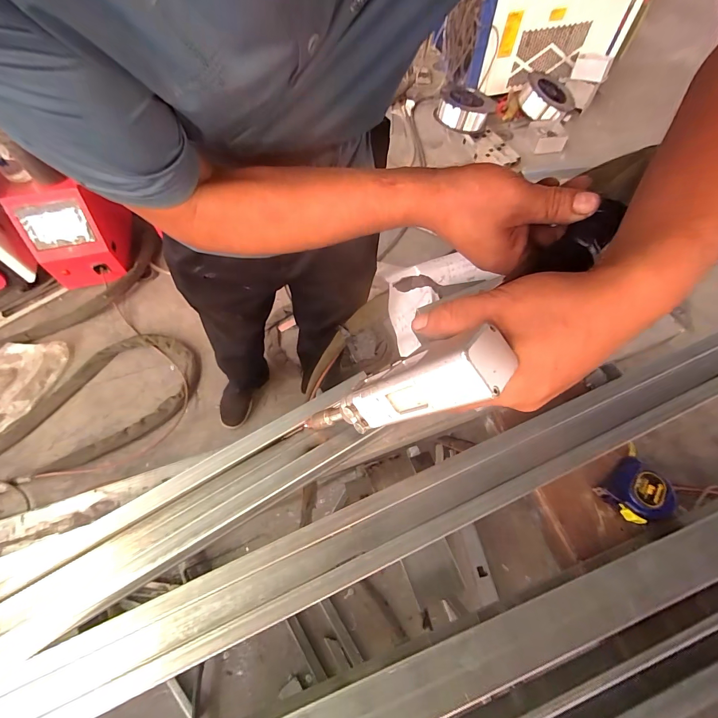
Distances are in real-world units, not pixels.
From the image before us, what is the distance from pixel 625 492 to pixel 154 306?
5.295 feet

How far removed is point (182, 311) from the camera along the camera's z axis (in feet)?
4.643

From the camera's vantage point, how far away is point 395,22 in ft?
0.770

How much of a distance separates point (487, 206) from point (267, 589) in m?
0.412

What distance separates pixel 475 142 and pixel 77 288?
2.191 meters

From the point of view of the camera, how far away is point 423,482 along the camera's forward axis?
0.382 meters

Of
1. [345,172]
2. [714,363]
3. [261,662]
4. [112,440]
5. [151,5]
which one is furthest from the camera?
[112,440]

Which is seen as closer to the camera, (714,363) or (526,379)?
(526,379)

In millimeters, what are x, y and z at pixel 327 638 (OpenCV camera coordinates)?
(-85, 750, 924)

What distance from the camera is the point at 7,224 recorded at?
4.487 ft

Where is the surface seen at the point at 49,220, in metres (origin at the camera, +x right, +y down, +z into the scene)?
(-1.165, -0.523, 1.297)

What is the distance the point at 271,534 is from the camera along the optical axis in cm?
103.6

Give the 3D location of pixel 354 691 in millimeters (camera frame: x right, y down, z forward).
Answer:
(-4, 307, 319)

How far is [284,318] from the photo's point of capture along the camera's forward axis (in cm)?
139.4

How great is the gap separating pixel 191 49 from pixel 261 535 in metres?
1.114

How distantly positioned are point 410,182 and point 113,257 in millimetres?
1609

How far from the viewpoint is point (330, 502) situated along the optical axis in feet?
3.635

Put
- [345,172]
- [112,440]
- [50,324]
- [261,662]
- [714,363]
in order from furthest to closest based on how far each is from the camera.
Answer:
[50,324], [112,440], [261,662], [714,363], [345,172]

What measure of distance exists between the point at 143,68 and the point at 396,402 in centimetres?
24.8

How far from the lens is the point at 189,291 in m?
0.678

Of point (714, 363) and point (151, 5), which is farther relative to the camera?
point (714, 363)

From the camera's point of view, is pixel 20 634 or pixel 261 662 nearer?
pixel 20 634

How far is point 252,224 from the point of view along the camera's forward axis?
0.297m
